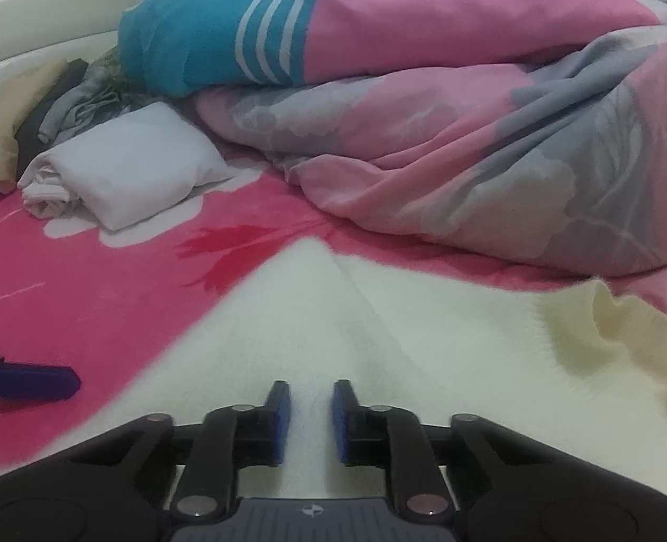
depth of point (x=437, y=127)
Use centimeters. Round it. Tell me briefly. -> The depth of point (x=437, y=127) is 27cm.
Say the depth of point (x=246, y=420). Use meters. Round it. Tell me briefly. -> Point (x=246, y=420) appears at a camera distance of 0.09m.
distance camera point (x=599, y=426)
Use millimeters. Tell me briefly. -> Point (x=599, y=426) sits 146mm from the camera.
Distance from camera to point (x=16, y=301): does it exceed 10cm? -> Yes
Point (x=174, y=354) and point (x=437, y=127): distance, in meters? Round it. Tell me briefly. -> Point (x=174, y=354) and point (x=437, y=127) are 0.23m apart.
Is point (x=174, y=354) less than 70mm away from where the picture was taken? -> No
